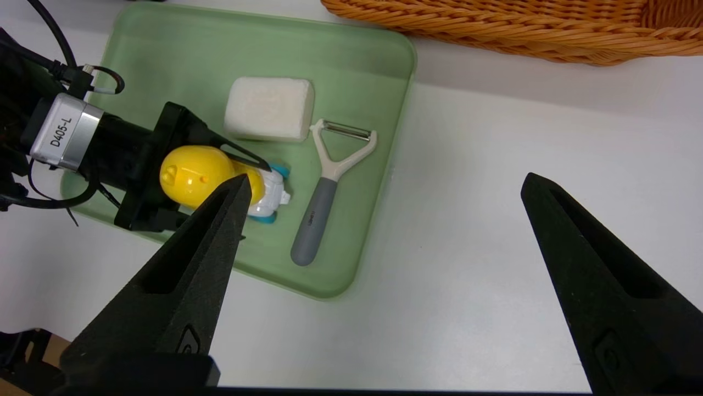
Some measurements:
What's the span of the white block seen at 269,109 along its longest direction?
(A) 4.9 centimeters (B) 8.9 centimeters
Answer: B
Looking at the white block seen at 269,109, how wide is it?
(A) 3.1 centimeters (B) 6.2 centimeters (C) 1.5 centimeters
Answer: B
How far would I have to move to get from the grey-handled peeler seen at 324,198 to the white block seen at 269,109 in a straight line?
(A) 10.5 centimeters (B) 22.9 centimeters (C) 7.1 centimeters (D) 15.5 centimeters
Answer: A
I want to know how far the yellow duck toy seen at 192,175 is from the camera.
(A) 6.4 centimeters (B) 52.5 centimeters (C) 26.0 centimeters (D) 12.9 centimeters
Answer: C
